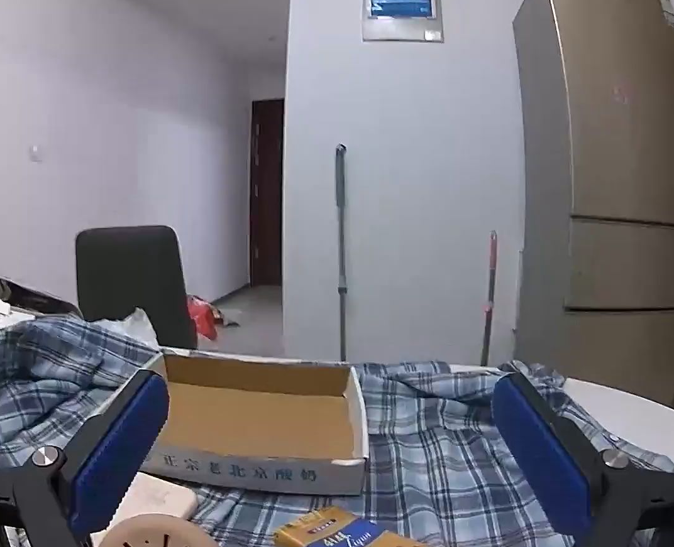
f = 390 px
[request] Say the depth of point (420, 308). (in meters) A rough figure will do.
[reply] ~1.46 meters.
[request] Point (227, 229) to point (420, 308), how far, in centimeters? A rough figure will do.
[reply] ~281 centimeters.
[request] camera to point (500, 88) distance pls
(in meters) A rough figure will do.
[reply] ~1.28 meters.
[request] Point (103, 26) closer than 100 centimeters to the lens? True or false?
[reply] False.
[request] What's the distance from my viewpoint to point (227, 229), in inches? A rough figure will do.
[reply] ~150 inches.
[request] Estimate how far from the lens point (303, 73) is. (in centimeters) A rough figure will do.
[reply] ~141 centimeters.
